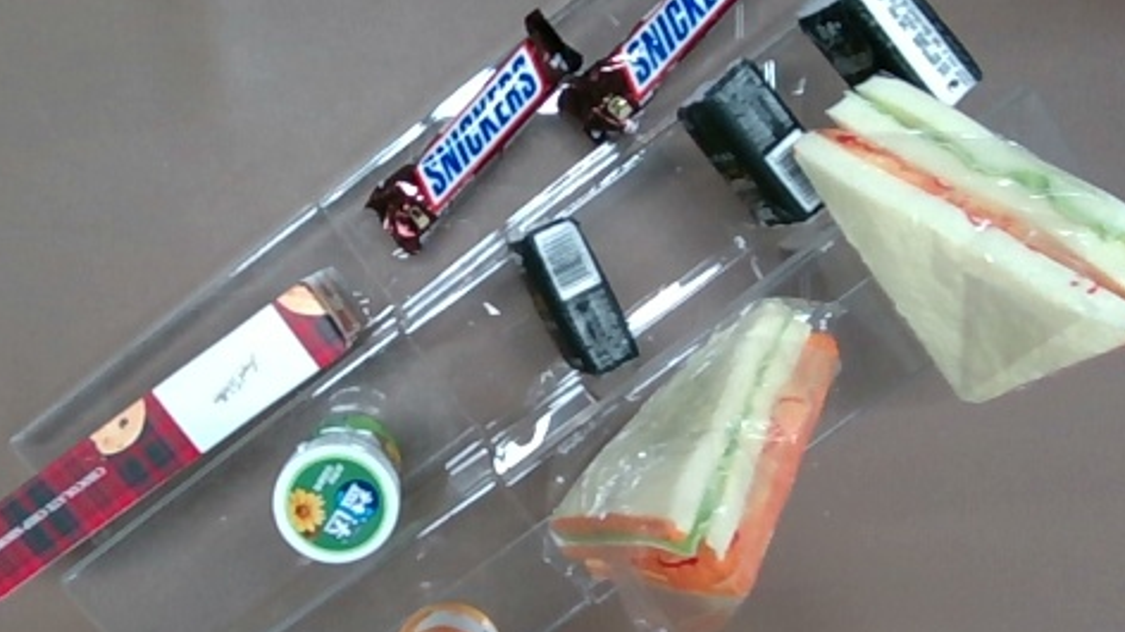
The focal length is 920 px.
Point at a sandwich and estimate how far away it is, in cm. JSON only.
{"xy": [1021, 273], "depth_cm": 32.2}
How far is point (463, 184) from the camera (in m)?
0.496
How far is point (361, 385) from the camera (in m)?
0.554
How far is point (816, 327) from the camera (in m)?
0.406
